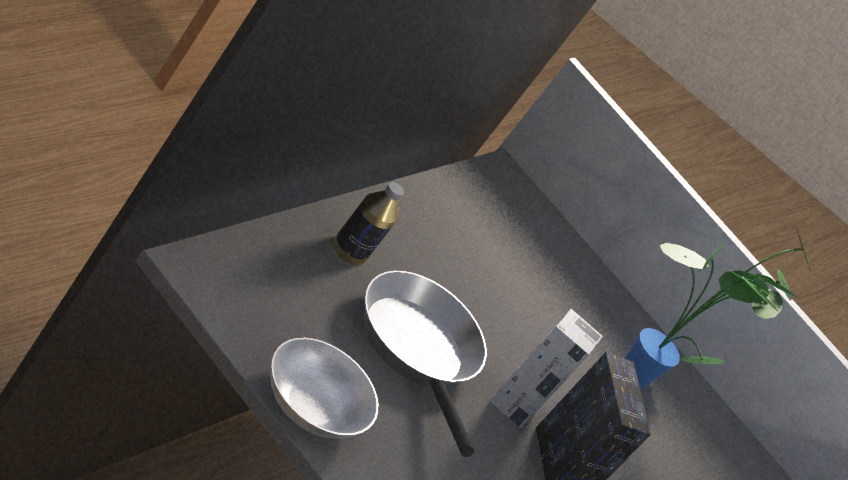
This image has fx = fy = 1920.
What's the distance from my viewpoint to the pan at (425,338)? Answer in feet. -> It's about 10.8 feet away.
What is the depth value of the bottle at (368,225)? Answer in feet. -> Approximately 10.8 feet.
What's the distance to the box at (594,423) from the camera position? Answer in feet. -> The box at (594,423) sits about 10.3 feet away.
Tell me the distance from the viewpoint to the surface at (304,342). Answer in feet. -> I'd estimate 10.0 feet.
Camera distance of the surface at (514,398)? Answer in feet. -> Looks like 10.7 feet.
